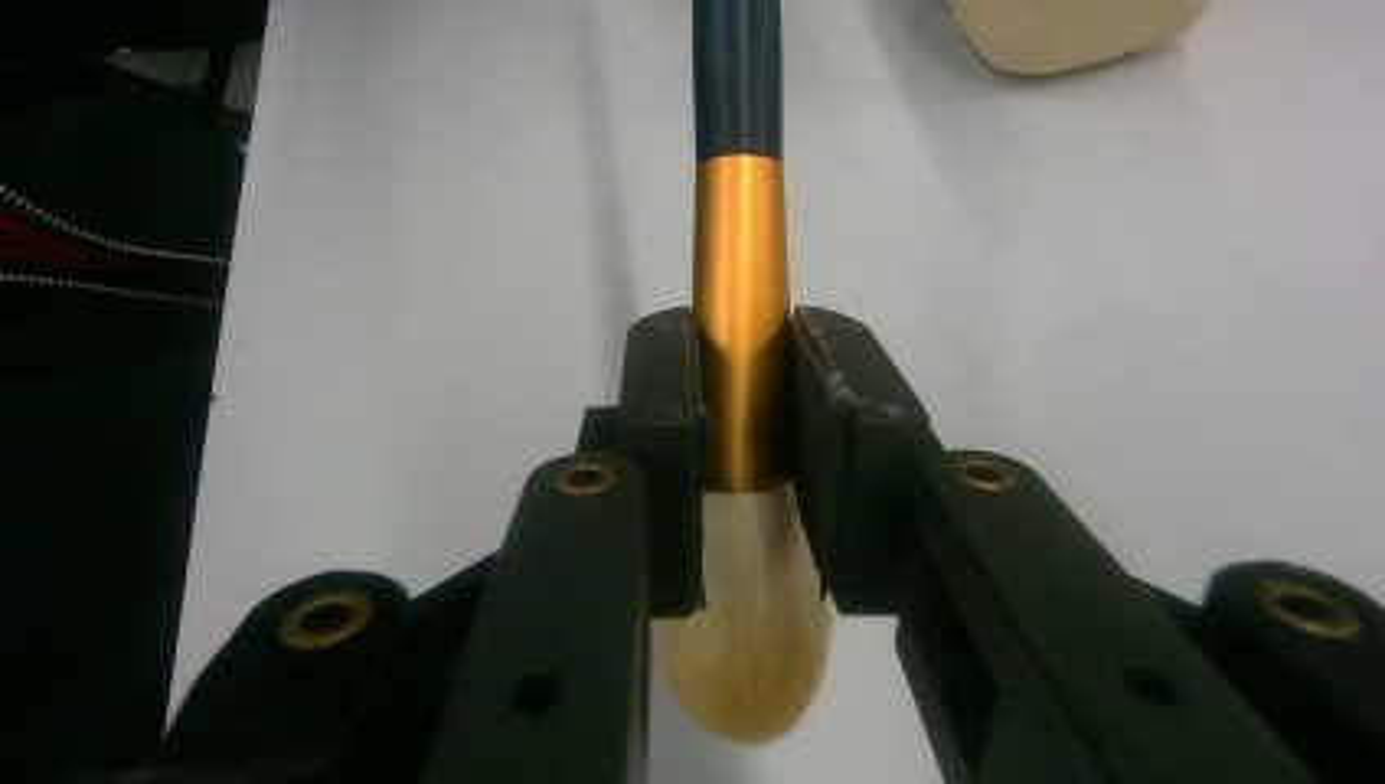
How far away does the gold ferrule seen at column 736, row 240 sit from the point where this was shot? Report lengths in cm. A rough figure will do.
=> 9 cm.
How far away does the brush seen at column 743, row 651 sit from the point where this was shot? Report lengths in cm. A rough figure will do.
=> 9 cm.
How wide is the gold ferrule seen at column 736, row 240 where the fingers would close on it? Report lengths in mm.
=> 11 mm.
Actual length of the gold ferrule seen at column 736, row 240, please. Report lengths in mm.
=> 42 mm.
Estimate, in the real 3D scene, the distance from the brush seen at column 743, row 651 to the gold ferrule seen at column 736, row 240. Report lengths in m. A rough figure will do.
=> 0.05 m.
